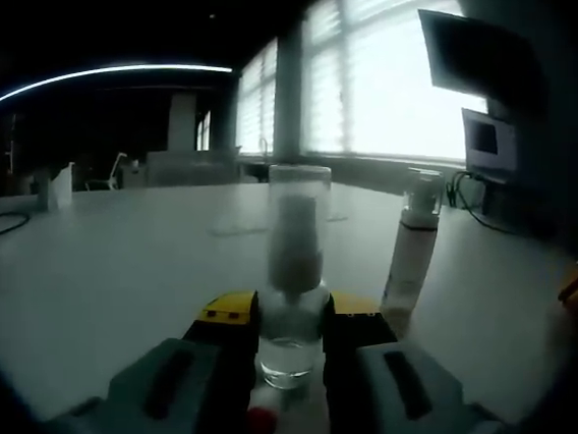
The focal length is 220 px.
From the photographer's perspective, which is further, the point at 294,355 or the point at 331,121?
the point at 331,121

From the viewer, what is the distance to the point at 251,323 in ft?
0.28

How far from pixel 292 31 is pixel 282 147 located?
1611mm

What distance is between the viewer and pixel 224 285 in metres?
0.20

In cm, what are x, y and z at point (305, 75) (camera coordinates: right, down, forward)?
(19.6, -150.2, 196.3)

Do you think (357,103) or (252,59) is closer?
(357,103)

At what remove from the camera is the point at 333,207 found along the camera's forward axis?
0.57 meters

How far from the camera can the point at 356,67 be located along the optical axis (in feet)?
4.49

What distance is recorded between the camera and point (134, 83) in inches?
112.29

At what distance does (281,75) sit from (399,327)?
2.96 m

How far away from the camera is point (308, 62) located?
6.154 feet

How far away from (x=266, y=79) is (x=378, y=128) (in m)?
2.31

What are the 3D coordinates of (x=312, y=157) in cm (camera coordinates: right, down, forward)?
(23.5, -57.6, 204.1)

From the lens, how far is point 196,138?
473.5 centimetres

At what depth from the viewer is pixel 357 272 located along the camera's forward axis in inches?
9.43

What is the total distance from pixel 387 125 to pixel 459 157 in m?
0.57

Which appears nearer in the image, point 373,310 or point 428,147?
point 373,310

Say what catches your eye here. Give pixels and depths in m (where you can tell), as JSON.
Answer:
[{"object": "white table", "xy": [133, 269], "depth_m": 0.203}, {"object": "transparent smooth cover", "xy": [298, 193]}, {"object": "clear glossy plastic pump bottle", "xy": [292, 300]}, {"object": "worktop", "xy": [102, 279], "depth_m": 0.167}]
